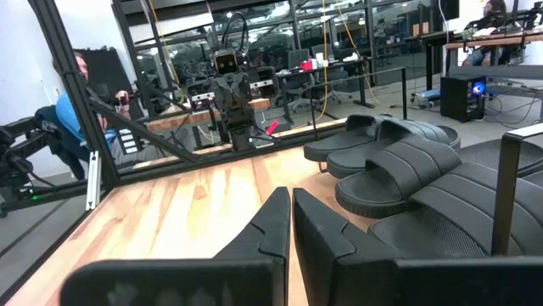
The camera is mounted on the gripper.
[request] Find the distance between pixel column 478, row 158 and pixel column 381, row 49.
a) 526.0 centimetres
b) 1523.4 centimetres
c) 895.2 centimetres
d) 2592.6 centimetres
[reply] a
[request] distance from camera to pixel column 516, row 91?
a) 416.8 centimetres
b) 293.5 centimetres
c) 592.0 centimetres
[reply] b
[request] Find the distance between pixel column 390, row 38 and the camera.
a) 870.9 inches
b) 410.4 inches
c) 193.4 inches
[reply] c
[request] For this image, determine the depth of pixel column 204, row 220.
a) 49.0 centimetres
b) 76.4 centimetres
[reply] a
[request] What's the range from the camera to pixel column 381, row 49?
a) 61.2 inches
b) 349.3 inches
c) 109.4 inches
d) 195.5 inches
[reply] d
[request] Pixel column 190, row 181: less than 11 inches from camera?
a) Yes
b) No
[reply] b
